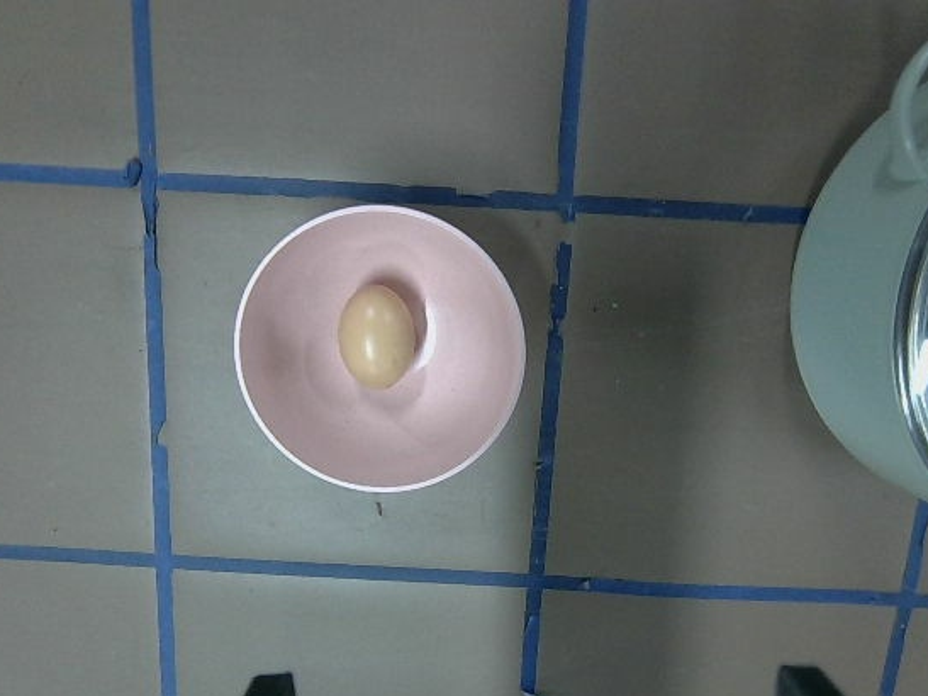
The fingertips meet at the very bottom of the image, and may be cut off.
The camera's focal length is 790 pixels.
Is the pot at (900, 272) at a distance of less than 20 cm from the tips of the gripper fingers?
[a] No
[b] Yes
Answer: a
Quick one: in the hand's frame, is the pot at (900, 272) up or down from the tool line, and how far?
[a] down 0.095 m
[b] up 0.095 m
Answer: b
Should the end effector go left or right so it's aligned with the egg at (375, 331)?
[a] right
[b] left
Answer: b
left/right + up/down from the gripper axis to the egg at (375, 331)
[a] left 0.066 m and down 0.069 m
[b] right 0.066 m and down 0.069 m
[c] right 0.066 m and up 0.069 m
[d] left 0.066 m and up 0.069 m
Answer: d
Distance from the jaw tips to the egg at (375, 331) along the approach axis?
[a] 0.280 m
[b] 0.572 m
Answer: a
